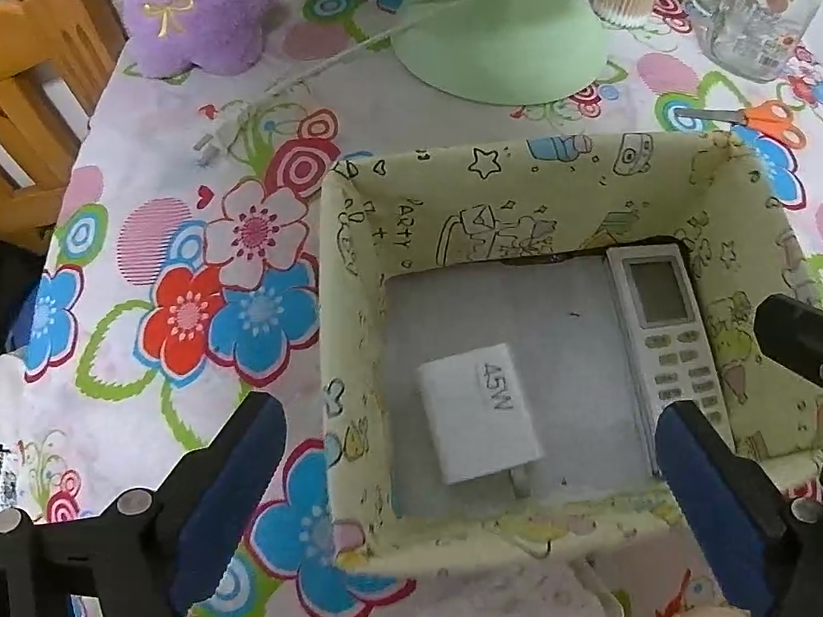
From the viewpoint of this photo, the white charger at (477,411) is 0.213 metres away.
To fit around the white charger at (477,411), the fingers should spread 0.043 metres.
